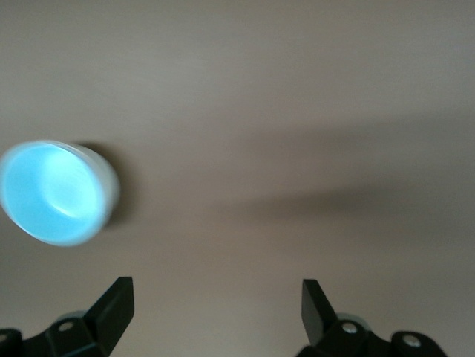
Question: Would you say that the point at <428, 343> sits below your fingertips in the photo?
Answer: yes

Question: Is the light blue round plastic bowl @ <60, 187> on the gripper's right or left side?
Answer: left

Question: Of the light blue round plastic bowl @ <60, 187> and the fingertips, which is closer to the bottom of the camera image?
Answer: the fingertips

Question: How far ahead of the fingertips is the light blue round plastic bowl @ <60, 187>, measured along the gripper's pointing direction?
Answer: 201 mm

